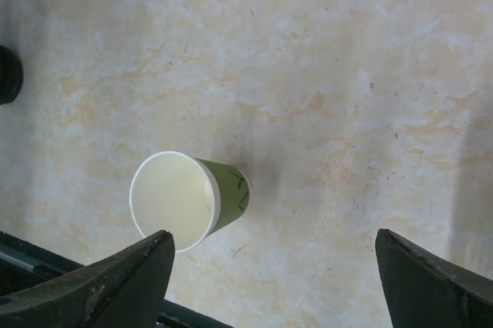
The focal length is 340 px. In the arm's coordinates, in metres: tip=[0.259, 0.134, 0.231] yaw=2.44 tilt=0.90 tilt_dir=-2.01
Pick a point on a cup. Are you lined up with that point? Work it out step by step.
Cup: at (189, 191)
Going straight down, the gripper lands at: (343, 206)
Gap right in the picture ≈ -0.167 m
Gap up in the picture ≈ 0.015 m
Picture right, in the arm's axes = (cos(yaw), sin(yaw)) = (cos(2.44), sin(2.44)) = (-0.764, 0.645)
Picture up, in the arm's axes = (-sin(yaw), cos(yaw)) = (-0.645, -0.764)
Move = gap right · picture right + gap up · picture up = -0.167 · (-0.764, 0.645) + 0.015 · (-0.645, -0.764) = (0.118, -0.119) m
Goal = tip + move = (0.259, 0.134) + (0.118, -0.119) = (0.377, 0.015) m
Distance to move = √(0.118² + (-0.119)²) = 0.168 m
Lined up (within 0.02 m)? 0.168 ≥ 0.02, so no
